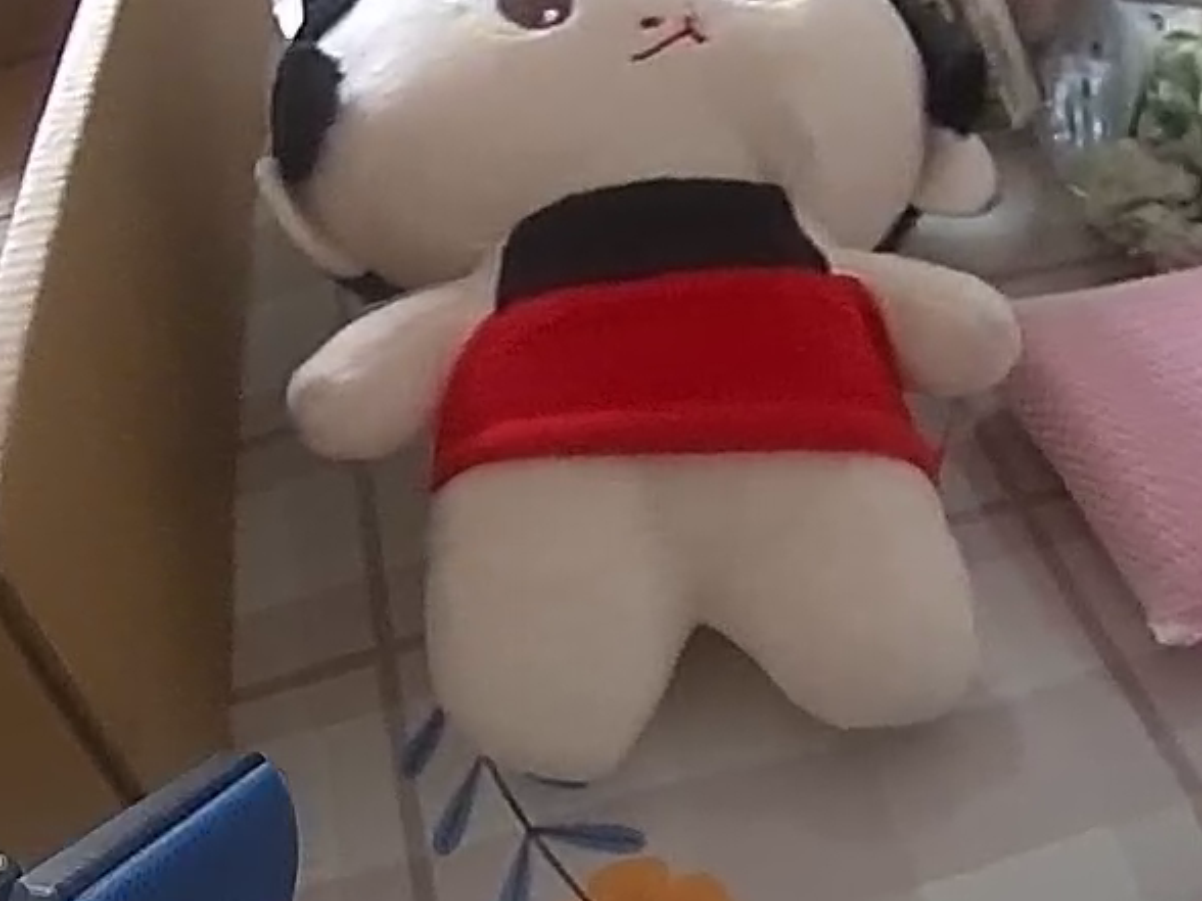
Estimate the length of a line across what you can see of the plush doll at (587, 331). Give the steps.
Physical span ~ 13.1 cm
Edges: (298, 371), (972, 278)
Span in the image = sqrt((972 - 298)**2 + (371 - 278)**2) = 680 px
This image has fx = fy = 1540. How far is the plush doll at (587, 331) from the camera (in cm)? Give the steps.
Distance from the camera = focal length * physical span / span in the image = 1540 * 13.1 / 680 = 29.7 cm
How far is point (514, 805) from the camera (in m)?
0.29
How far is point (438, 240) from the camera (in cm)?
30.4
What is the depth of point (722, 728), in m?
0.29
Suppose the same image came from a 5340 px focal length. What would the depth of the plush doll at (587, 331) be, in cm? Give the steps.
Distance from the camera = focal length * physical span / span in the image = 5340 * 13.1 / 680 = 102.9 cm
